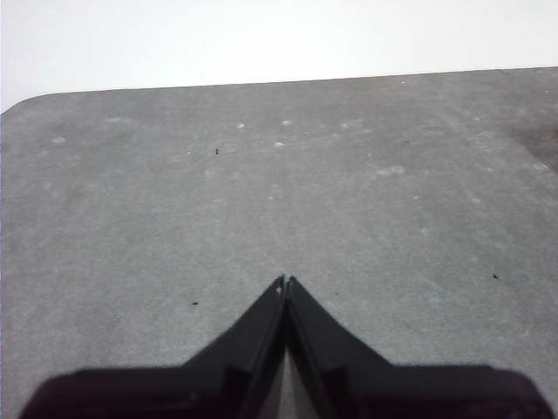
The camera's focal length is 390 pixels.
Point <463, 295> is 0.00 m above the work surface.
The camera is 0.21 m above the work surface.
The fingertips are 0.11 m off the work surface.
